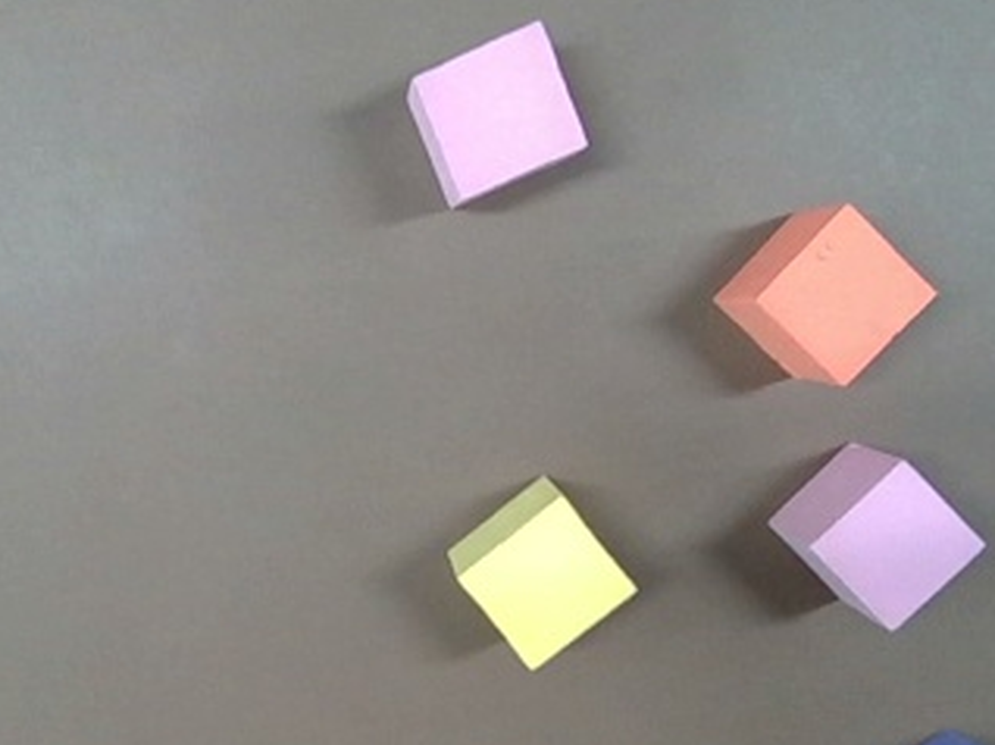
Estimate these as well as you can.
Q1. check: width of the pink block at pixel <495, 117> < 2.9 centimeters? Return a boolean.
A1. False

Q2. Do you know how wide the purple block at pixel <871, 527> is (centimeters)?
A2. Somewhere near 8.3 centimeters.

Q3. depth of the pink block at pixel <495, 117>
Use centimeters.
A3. 54.2 centimeters, roughly.

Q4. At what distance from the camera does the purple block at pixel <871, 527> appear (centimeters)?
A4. Somewhere near 56.7 centimeters.

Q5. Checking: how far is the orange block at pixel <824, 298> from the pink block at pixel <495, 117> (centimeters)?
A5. Best guess: 17.1 centimeters.

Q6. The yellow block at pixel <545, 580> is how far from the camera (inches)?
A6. It's about 22.7 inches away.

